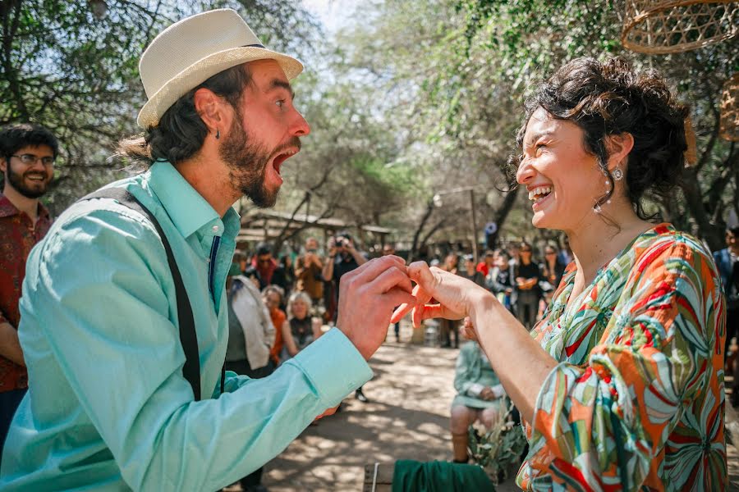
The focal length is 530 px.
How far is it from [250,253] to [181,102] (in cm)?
1813

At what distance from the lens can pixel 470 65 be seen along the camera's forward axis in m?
7.86

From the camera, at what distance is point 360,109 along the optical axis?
1909 centimetres

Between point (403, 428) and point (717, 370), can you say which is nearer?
point (717, 370)

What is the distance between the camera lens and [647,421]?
1.25 meters

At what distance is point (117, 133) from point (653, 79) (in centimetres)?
621

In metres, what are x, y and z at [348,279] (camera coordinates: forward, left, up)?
(1.44, 0.06, -0.09)

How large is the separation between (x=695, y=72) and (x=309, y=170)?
47.4ft

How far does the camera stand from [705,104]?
9266 millimetres

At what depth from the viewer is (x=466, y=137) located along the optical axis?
1064 cm

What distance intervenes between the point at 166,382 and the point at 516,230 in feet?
132

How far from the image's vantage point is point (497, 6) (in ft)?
17.8

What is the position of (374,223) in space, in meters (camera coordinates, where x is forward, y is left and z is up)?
(29.58, -0.25, 1.26)

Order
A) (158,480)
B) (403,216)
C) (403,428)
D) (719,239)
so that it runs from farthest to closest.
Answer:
(403,216)
(719,239)
(403,428)
(158,480)

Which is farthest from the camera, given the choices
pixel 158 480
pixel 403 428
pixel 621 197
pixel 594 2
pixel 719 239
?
pixel 719 239

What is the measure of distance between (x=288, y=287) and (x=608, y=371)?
1358cm

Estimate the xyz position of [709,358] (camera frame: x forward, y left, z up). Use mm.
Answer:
(1372, -879, -292)

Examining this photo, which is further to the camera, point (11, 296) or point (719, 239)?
point (719, 239)

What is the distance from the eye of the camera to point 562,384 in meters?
1.30

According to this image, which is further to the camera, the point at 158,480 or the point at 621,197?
the point at 621,197

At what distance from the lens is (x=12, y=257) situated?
309 cm

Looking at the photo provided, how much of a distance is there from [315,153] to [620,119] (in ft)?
58.6

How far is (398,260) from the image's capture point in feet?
5.10
